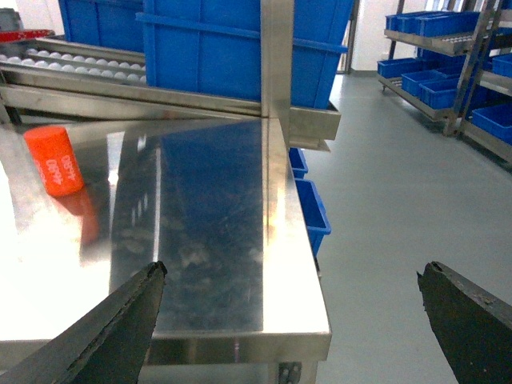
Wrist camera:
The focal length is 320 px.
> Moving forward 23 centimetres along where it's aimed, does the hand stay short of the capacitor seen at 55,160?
yes
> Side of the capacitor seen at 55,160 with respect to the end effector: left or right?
left
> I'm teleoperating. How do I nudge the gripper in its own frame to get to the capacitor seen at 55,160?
left: 27.9 centimetres, down: 9.3 centimetres, forward: 30.0 centimetres
